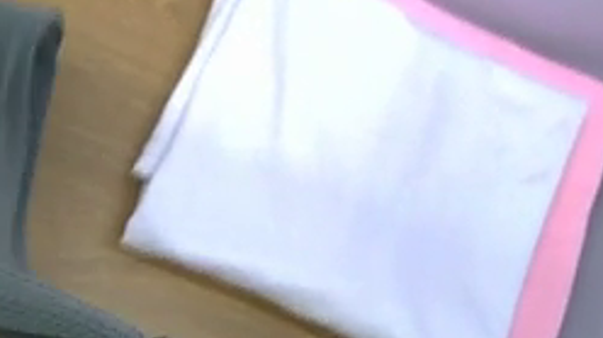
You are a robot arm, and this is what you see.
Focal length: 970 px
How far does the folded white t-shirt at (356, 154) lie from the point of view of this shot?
54.8 centimetres
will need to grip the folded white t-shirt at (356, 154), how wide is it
23.1 centimetres
